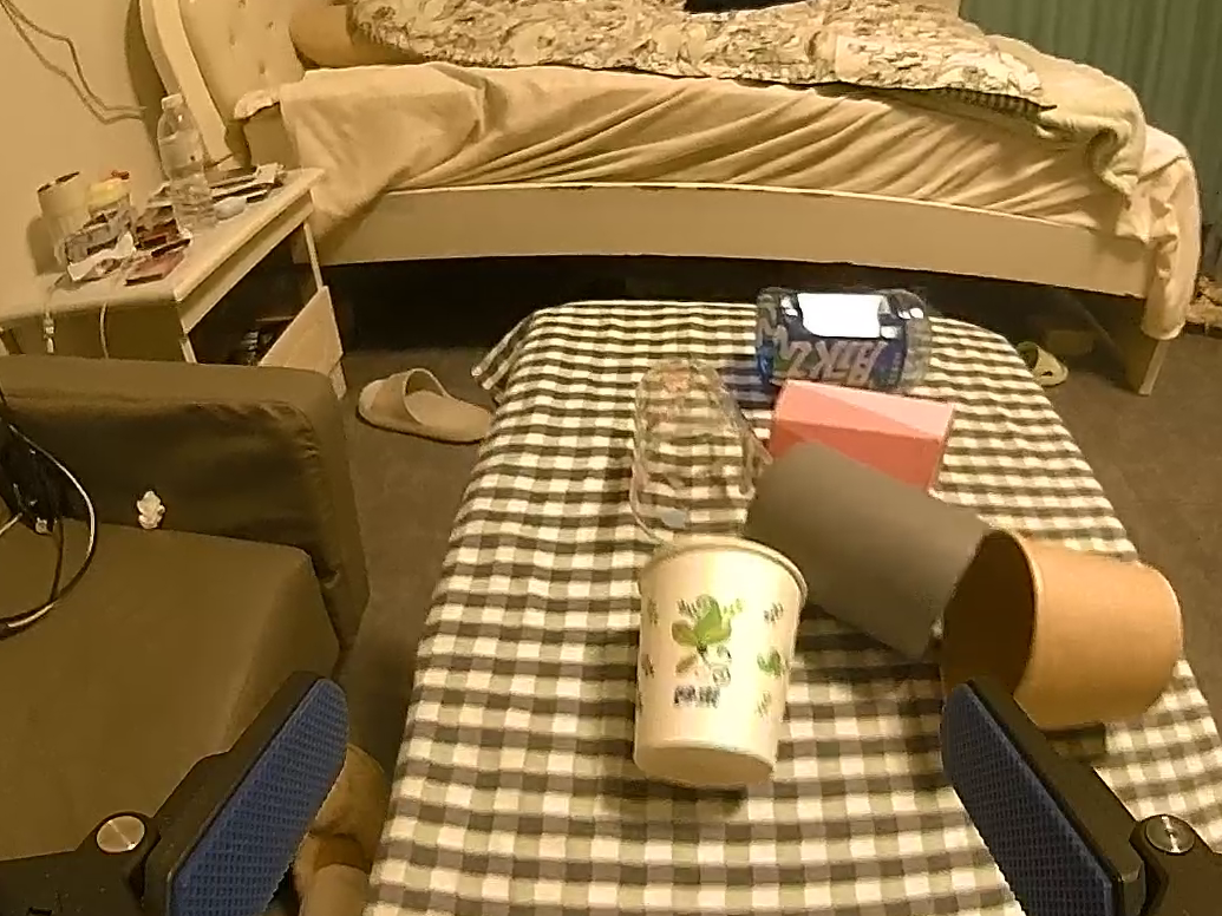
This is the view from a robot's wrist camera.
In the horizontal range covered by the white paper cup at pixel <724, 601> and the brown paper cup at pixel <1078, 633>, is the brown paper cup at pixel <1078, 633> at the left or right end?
Right
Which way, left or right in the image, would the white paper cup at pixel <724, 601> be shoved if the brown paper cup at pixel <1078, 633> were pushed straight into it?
Left
